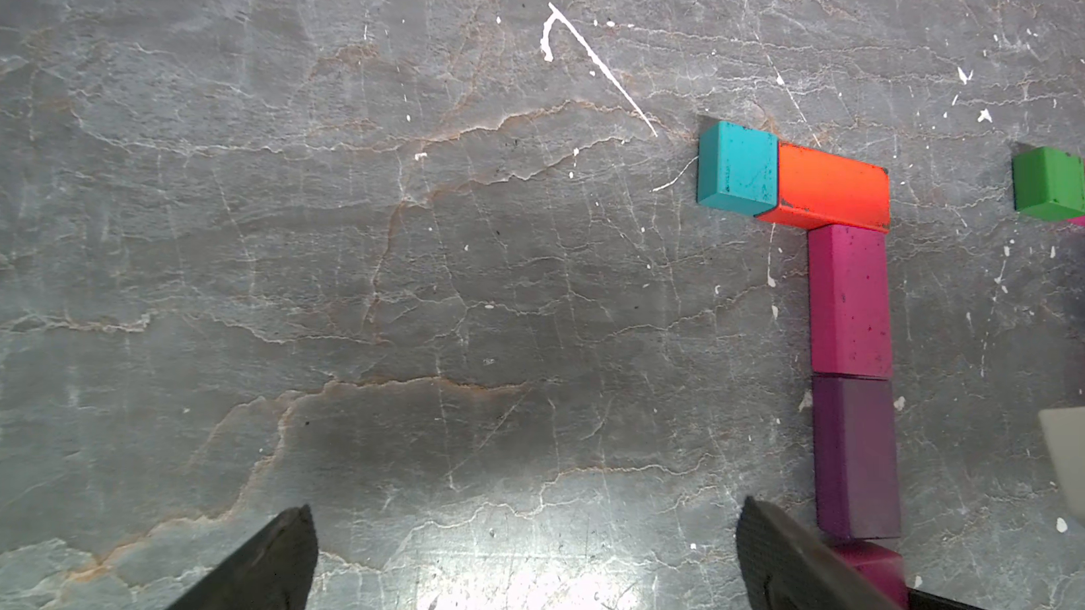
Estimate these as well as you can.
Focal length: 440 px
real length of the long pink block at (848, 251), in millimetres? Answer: ~60 millimetres
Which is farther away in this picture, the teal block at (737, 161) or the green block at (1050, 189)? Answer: the green block
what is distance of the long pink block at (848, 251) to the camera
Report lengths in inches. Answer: ~7.6 inches
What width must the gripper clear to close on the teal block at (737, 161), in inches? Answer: ~1.3 inches
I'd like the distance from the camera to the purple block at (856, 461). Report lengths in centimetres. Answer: ~18.1 centimetres
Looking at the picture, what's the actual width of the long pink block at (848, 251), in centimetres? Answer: ~3.2 centimetres
